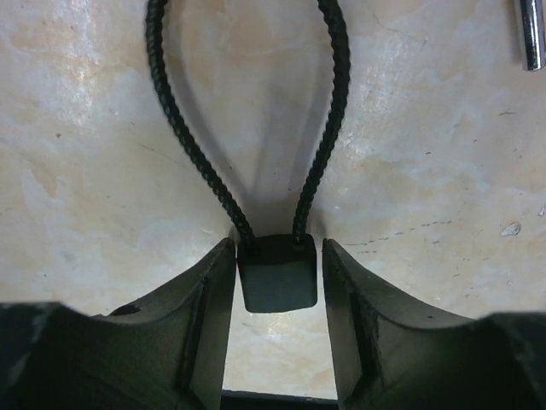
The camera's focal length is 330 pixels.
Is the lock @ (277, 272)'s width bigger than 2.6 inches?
no
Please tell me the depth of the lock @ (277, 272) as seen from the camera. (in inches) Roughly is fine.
5
